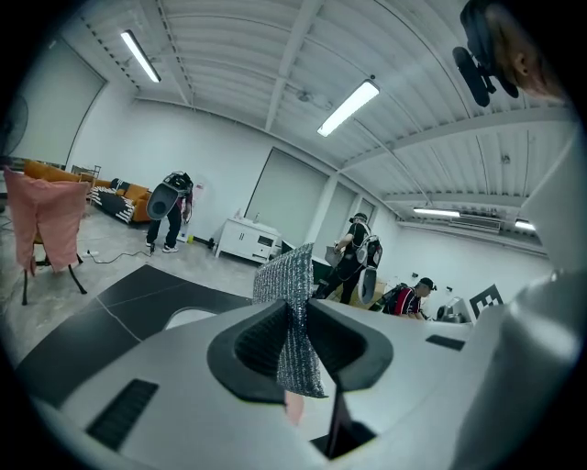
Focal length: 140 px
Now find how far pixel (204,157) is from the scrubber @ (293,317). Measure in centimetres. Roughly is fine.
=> 324
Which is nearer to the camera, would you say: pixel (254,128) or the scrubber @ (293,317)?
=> scrubber @ (293,317)
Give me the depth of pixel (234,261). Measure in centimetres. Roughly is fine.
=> 239
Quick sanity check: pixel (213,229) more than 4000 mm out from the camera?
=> no
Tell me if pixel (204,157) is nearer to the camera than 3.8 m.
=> yes
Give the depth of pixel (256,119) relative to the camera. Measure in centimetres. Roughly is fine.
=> 228
